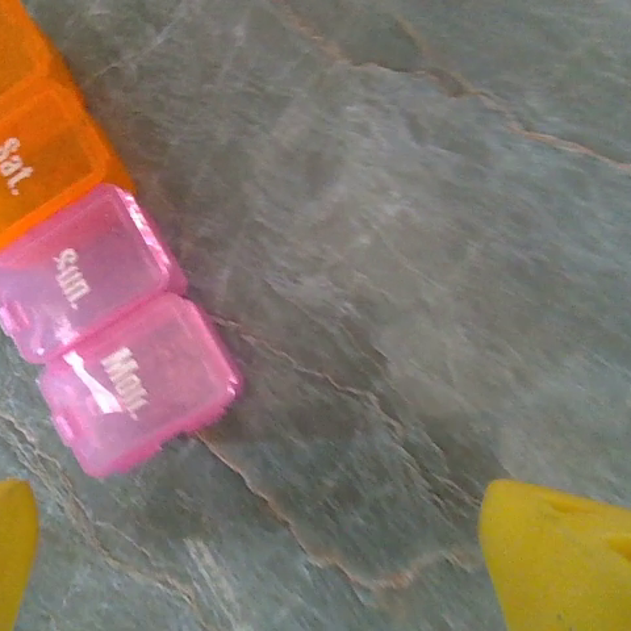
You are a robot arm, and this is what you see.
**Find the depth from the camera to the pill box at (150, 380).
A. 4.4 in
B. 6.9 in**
A

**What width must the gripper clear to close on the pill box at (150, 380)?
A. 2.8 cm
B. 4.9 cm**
A

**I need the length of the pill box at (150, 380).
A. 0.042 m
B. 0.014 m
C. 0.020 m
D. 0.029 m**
A

